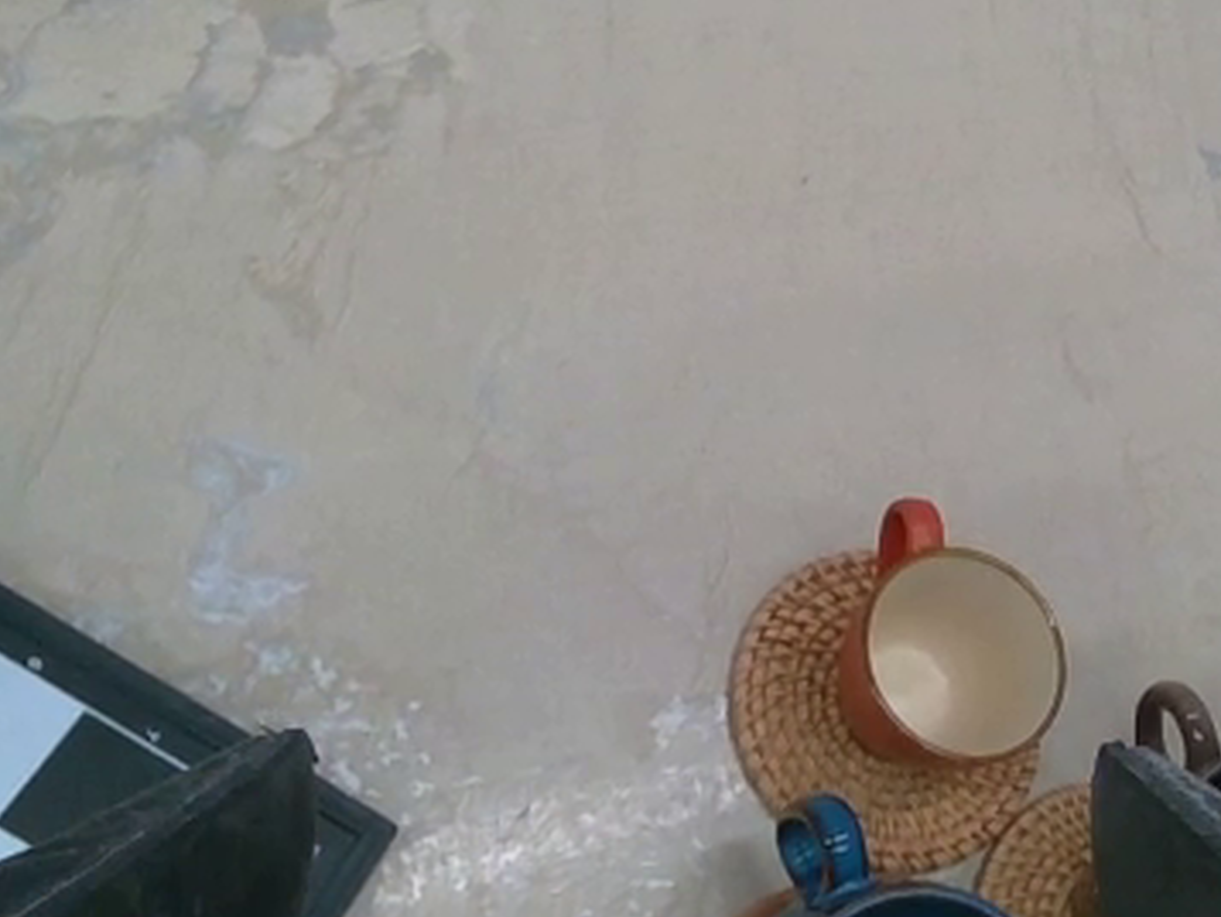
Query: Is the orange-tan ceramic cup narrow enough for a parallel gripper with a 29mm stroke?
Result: No
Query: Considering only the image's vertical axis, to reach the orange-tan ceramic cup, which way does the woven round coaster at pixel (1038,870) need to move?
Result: Up
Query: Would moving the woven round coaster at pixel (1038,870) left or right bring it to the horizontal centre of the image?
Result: Left
